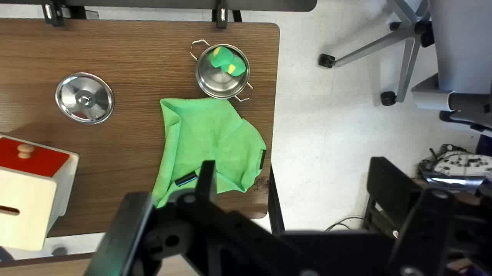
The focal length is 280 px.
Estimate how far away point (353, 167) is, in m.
1.518
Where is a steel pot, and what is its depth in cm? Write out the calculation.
Position in the image: (217, 82)
Edge pixels: (195, 68), (249, 73)
Apparent span = sqrt((249 - 195)**2 + (73 - 68)**2) = 54 px
Real span ~ 10.2 cm
Depth = focal length * real span / apparent span = 280 * 10.2 / 54 = 52.9 cm
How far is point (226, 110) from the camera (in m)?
0.578
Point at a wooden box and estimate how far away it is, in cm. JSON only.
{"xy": [27, 207], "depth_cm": 48.9}
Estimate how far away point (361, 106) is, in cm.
139.3
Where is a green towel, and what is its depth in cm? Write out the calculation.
Position in the image: (215, 142)
Edge pixels: (163, 153), (265, 151)
Apparent span = sqrt((265 - 163)**2 + (153 - 151)**2) = 102 px
Real span ~ 21.7 cm
Depth = focal length * real span / apparent span = 280 * 21.7 / 102 = 59.6 cm
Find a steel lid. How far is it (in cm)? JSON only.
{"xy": [84, 99], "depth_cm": 52.3}
